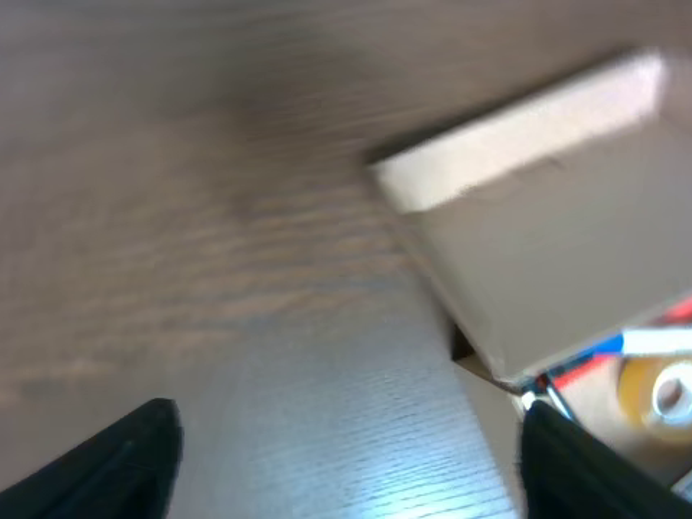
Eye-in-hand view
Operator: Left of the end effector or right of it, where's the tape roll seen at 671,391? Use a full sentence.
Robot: Relative to my fingers, the tape roll seen at 671,391 is on my right.
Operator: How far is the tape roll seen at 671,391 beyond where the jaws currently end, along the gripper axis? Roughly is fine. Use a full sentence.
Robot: Looking down the gripper's axis, the fingertips are behind the tape roll seen at 671,391 by 6 in.
